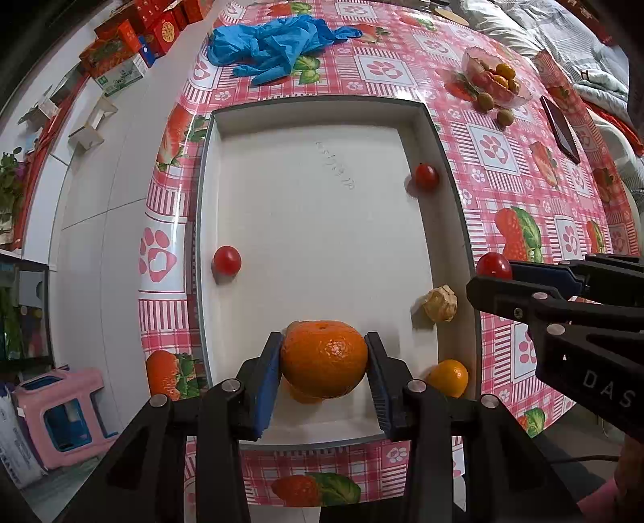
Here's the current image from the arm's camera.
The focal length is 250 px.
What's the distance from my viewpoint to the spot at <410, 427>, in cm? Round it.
6 centimeters.
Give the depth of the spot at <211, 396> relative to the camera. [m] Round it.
0.07 meters.
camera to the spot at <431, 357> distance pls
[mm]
197 millimeters.
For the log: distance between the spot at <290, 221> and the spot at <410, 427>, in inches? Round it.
7 inches.
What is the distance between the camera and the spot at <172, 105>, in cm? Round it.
17 centimeters.
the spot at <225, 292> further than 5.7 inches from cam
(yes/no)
Yes.
